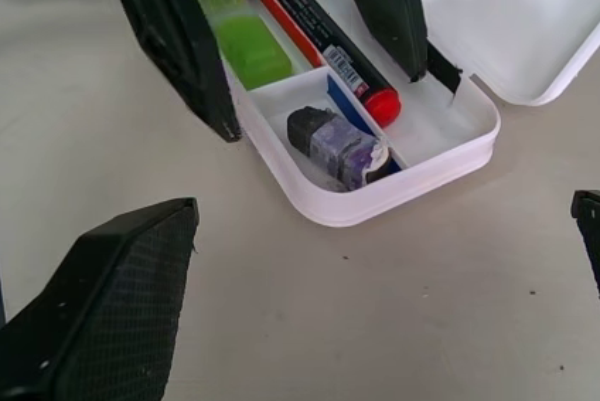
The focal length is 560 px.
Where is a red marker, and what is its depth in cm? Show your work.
Pixel: (314, 31)
Endpoints: (304, 54), (337, 25)
Size in the image = √((337 - 304)² + (54 - 25)²) = 44 px
Actual size ≈ 1.8 cm
Distance = focal length × actual size / size in the image = 560 × 1.8 / 44 = 22.9 cm
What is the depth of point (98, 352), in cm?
6.4
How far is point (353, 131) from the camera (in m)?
0.201
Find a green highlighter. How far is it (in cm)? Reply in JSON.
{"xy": [248, 44], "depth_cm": 22.3}
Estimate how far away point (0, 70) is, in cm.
23.5
